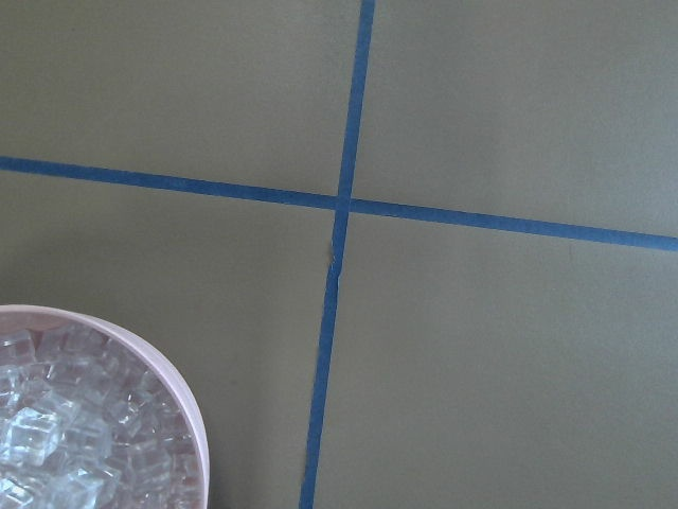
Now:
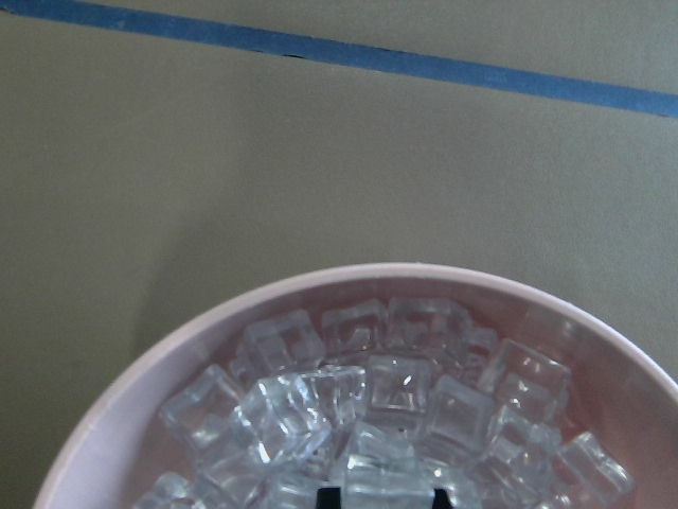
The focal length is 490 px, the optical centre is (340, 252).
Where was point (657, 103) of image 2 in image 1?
[278, 197]
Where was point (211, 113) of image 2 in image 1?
[2, 212]
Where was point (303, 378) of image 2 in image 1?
[16, 367]
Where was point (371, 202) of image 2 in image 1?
[100, 262]
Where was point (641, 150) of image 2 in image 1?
[269, 225]
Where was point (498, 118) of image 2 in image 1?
[178, 209]
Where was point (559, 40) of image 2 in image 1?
[215, 161]
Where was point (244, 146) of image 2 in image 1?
[22, 231]
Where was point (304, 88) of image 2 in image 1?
[58, 195]
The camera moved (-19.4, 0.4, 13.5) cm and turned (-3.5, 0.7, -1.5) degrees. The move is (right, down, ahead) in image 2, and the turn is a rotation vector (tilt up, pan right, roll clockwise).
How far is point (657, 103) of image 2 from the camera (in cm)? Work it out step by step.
In image 1: (278, 197)
Lens distortion: small
Corrected for the turn = (278, 197) rotated by (3.5, -0.7, 1.5) degrees = (273, 165)
Shift in x = 273 - 657 = -384 px
Pixels from centre = 273 - 340 = -67 px
Depth = (focal length · move right - pixels from centre · move ahead) / shift = (490 · (-19.4) - (-67) · 13.5) / (-384) = (-9506 - (-904.5)) / (-384) = -8601.5 / (-384) = 22.4 cm
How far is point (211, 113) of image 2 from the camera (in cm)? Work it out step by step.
In image 1: (2, 212)
Lens distortion: small
Corrected for the turn = (2, 212) rotated by (3.5, -0.7, 1.5) degrees = (-8, 172)
Shift in x = -8 - 211 = -219 px
Pixels from centre = -8 - 340 = -348 px
Depth = (focal length · move right - pixels from centre · move ahead) / shift = (490 · (-19.4) - (-348) · 13.5) / (-219) = (-9506 - (-4698)) / (-219) = -4808 / (-219) = 22.0 cm
